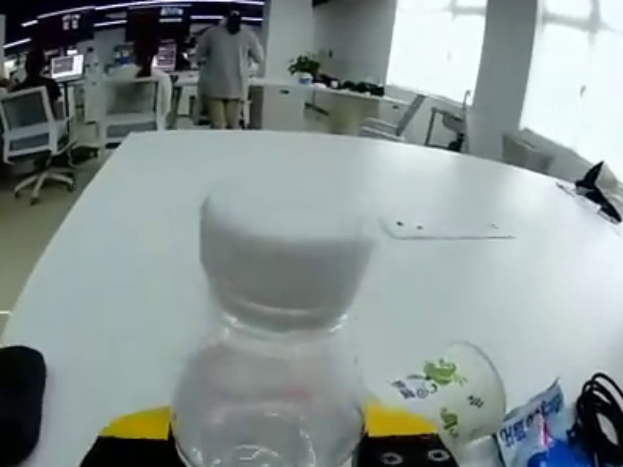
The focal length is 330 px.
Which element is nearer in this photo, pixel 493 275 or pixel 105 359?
pixel 105 359

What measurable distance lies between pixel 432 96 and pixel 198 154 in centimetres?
372.8

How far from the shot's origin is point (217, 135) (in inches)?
31.62

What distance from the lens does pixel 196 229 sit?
38.5 cm

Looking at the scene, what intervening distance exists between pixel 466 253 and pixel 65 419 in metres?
0.499

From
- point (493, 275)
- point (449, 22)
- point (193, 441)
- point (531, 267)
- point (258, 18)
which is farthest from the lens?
point (258, 18)

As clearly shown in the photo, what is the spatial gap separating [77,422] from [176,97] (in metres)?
3.370

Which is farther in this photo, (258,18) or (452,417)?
(258,18)

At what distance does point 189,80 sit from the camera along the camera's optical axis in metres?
2.888

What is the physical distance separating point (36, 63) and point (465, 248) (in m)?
2.976

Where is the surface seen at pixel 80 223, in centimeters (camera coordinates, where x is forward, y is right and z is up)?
(36.0, -30.1, 2.0)

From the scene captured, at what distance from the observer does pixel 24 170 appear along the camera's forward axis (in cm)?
222.9

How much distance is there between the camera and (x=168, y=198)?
451mm

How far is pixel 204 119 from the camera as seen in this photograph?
8.957 feet

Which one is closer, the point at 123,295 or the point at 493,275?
the point at 123,295

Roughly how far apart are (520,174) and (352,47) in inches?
198.35

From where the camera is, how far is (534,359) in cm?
27.0

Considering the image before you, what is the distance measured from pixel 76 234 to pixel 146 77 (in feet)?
6.719

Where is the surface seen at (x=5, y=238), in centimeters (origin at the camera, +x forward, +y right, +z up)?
(146.1, -196.1, 1.8)

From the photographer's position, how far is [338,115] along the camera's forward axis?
3.831 metres

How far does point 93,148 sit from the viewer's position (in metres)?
2.709

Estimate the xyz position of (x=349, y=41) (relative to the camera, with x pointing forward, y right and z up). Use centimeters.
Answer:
(522.8, 77.0, 345.6)

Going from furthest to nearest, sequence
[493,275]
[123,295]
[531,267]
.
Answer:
[531,267], [493,275], [123,295]
